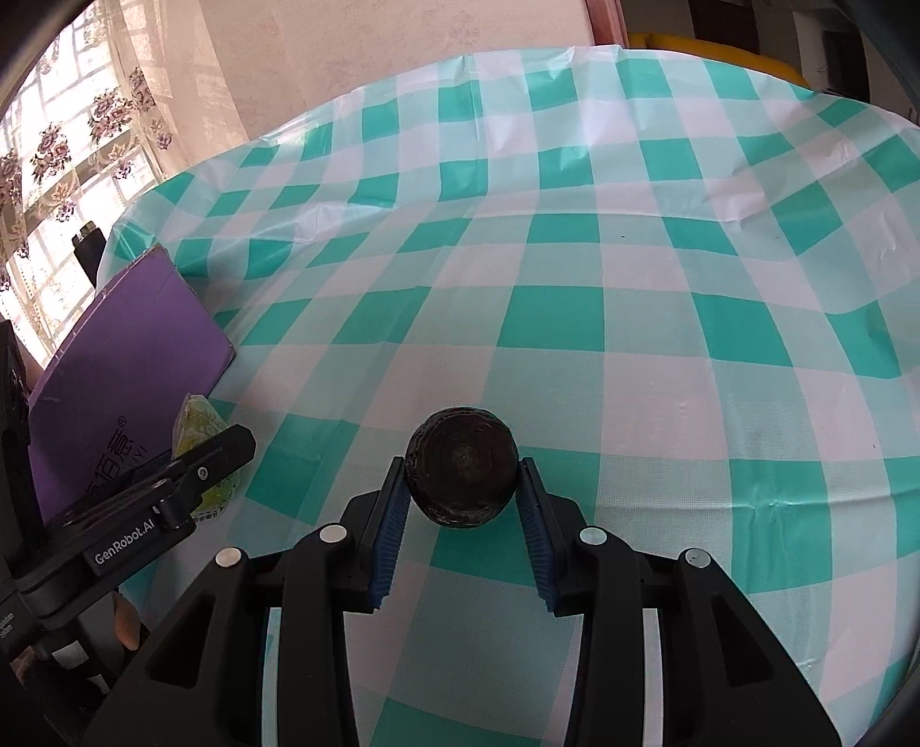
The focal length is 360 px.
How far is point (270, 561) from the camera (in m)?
0.068
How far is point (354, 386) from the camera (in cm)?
19.3
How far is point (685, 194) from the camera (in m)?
0.248
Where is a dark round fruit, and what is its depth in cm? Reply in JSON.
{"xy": [461, 455], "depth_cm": 11.2}
